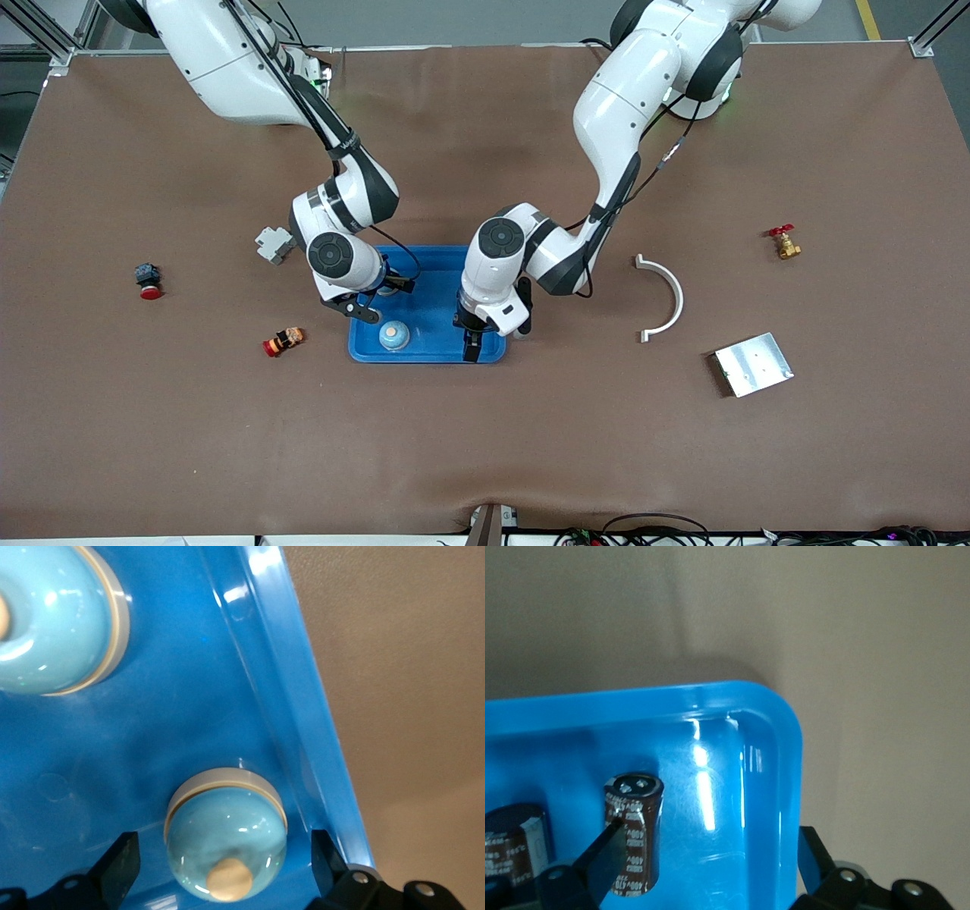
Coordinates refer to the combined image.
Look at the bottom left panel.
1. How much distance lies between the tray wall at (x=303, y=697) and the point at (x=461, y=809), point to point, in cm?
13.9 centimetres
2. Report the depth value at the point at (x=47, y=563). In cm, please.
8.9 centimetres
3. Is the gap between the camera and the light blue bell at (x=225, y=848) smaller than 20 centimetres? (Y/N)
Y
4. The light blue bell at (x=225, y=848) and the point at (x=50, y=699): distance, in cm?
10.3 centimetres
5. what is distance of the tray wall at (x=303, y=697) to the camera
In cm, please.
10.8 centimetres
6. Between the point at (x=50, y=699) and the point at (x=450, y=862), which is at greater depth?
The point at (x=450, y=862)
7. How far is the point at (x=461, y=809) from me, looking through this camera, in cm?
17.4 centimetres
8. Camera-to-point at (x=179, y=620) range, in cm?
12.4 centimetres
